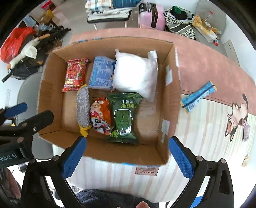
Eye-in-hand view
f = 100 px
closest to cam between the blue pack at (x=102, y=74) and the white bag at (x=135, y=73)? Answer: The white bag.
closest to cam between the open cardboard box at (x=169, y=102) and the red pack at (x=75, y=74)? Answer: The open cardboard box.
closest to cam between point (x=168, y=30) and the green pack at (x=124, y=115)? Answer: The green pack at (x=124, y=115).
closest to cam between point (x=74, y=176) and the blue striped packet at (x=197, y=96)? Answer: The blue striped packet at (x=197, y=96).
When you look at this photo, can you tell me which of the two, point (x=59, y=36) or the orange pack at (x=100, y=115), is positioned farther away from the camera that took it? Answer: Point (x=59, y=36).
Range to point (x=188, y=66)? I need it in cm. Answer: Approximately 25.7 cm.
